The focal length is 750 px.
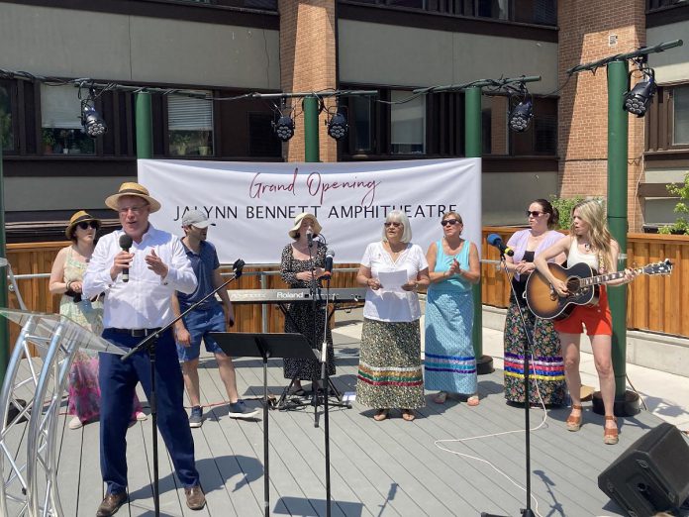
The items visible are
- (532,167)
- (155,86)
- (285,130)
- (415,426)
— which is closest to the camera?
(415,426)

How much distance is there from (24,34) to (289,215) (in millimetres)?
6744

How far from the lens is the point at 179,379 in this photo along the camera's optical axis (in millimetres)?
4996

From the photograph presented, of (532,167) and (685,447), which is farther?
(532,167)

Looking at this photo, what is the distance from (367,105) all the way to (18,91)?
20.9 ft

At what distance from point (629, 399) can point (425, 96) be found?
33.1 ft

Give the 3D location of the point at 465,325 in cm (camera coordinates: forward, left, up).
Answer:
(714, -115, -63)

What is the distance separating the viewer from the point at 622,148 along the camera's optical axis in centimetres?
682

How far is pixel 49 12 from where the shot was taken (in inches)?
493

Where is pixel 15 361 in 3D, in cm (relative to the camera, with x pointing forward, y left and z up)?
(326, 142, -45)

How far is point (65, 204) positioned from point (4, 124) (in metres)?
1.62

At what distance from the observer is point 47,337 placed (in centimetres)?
348

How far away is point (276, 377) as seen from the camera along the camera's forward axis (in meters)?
8.27

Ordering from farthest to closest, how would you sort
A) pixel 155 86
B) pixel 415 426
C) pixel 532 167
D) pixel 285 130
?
pixel 532 167
pixel 155 86
pixel 285 130
pixel 415 426

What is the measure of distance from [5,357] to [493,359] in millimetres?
5642

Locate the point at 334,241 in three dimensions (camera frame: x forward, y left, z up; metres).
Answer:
(8.62, 0.12, 0.20)

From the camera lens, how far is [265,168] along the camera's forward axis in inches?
339

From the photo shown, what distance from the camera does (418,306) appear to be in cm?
684

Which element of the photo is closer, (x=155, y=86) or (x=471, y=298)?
(x=471, y=298)

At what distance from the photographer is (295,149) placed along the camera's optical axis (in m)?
14.5

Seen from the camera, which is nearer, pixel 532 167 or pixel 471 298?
pixel 471 298

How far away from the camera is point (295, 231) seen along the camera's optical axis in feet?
23.7

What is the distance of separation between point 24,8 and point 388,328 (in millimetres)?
9214
